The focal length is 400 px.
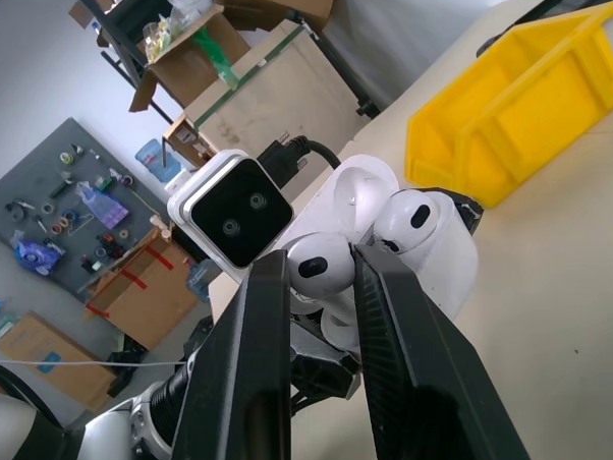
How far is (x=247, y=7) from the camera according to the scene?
106.0 cm

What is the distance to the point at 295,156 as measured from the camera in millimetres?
214

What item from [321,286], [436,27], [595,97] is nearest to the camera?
[321,286]

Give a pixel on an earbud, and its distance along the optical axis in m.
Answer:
[316, 263], 0.097 m

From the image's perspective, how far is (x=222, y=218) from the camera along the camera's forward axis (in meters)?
0.182

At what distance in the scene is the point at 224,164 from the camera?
0.594 ft

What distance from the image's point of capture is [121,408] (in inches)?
12.24

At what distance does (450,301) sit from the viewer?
0.122 m

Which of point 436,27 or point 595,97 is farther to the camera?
point 436,27

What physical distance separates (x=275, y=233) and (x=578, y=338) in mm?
175

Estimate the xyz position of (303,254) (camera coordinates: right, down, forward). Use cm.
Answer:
(-0.1, 0.6, 9.7)

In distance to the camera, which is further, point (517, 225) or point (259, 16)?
point (259, 16)

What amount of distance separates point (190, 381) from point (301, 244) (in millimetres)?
46

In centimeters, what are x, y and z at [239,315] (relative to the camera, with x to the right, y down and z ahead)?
(-1.2, 1.5, 6.9)

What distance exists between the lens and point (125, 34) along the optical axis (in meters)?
1.222

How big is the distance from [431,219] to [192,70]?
1.045 m

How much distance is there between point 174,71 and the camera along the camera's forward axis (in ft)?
3.322

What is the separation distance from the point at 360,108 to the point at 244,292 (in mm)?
1071
